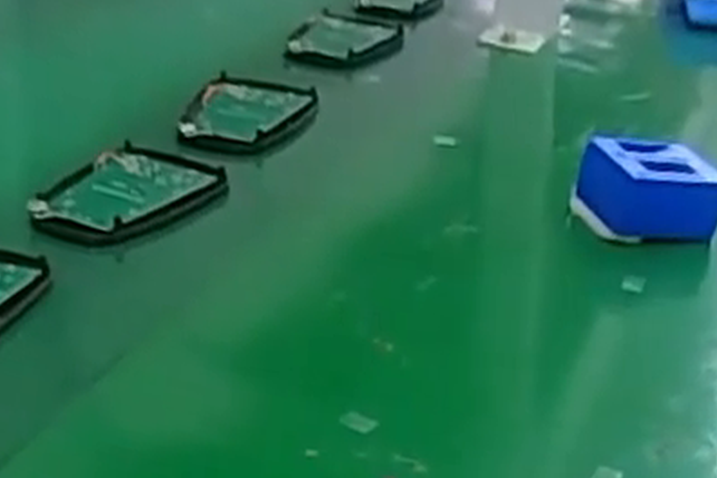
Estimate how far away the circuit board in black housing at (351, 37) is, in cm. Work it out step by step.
Endpoints: (292, 32), (397, 50)
Real span ~ 7.0 cm
Span in the image = sqrt((397 - 292)**2 + (50 - 32)**2) = 107 px
Focal length ~ 1220 px
Depth = focal length * real span / span in the image = 1220 * 7.0 / 107 = 79.8 cm
